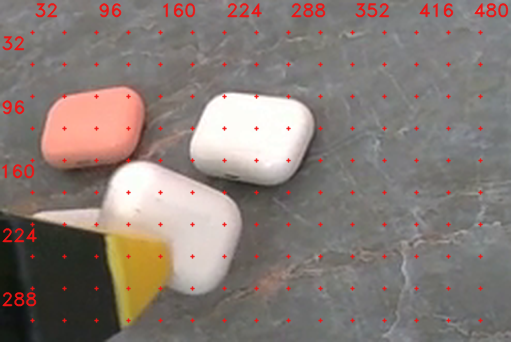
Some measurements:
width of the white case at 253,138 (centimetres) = 4.2
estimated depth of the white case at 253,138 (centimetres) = 38.5
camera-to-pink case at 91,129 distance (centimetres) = 43.8
